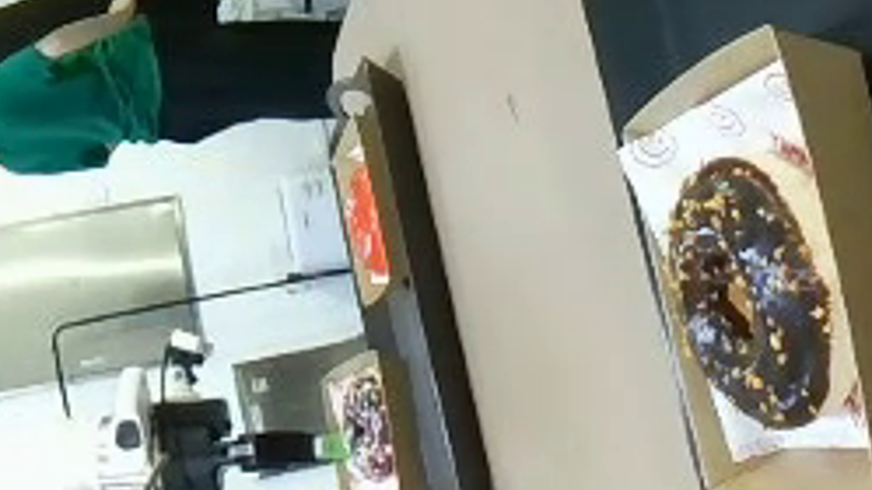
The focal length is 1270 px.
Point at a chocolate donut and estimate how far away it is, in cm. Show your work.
Location: (744, 271)
Opposite edges: (704, 165), (798, 425)
Apparent size = √((798 − 704)² + (425 − 165)²) = 276 px
True size ≈ 9.2 cm
Distance = focal length × true size ÷ apparent size = 1270 × 9.2 ÷ 276 = 42.3 cm
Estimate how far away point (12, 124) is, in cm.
273.1
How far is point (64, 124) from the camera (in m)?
2.803
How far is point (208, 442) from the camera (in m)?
1.089
